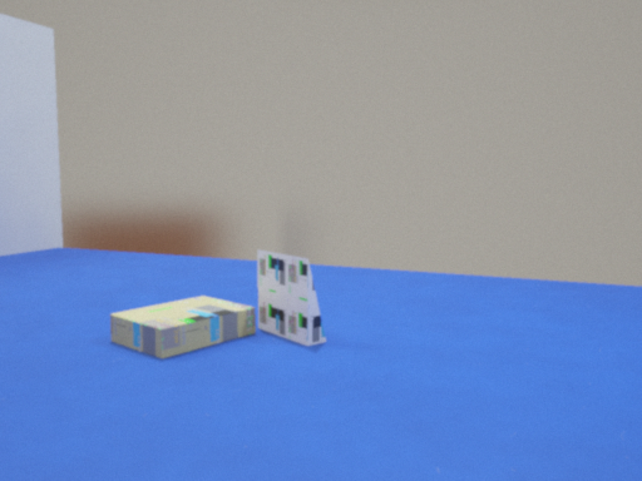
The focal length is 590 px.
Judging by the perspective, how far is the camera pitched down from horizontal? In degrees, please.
~6°
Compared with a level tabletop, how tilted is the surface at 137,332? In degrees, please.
~90°
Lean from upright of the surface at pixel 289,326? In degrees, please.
~0°
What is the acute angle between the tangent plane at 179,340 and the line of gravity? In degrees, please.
~0°
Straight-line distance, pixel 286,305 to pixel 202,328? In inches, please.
~3 inches
